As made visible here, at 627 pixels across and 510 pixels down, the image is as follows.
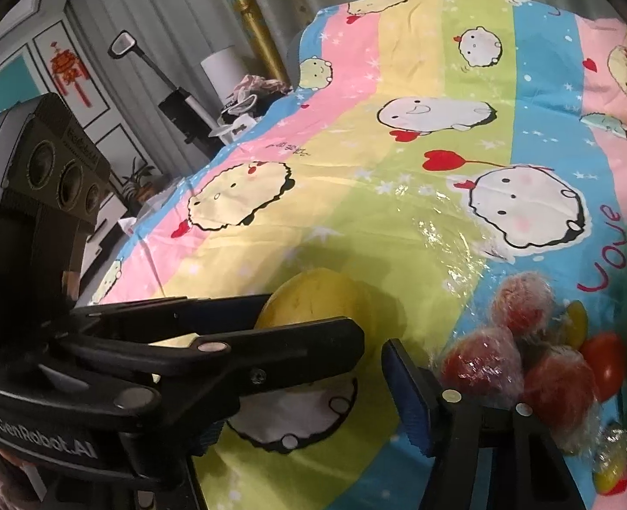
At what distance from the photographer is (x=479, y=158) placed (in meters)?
0.200

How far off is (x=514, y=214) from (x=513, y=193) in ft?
0.085

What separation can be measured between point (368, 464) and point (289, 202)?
0.217 metres

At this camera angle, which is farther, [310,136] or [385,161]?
[310,136]

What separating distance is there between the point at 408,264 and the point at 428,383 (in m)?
0.089

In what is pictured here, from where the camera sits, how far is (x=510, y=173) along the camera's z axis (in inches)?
6.85

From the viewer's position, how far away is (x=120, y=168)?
5.750 feet

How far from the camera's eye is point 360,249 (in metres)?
0.176

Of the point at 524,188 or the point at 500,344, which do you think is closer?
the point at 500,344

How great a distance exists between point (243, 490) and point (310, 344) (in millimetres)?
95

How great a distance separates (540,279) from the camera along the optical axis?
8.6cm

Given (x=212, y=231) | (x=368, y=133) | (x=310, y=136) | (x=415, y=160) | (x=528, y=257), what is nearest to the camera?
(x=528, y=257)

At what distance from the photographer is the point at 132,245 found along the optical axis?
1.058ft

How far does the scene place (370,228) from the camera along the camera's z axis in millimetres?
187

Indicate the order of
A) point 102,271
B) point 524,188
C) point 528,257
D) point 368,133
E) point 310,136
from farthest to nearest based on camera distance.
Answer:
point 102,271, point 310,136, point 368,133, point 524,188, point 528,257

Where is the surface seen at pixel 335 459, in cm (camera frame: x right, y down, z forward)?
(1.0, 9.1, 9.3)

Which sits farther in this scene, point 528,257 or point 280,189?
point 280,189

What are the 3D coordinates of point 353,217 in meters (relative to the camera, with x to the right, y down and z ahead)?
(0.030, -0.028, 0.201)

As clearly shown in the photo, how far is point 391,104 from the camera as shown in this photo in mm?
346

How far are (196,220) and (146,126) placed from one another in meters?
2.001

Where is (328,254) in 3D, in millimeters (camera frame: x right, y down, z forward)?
(10, 0, 184)

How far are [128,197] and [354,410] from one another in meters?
2.346

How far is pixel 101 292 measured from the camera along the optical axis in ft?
0.939
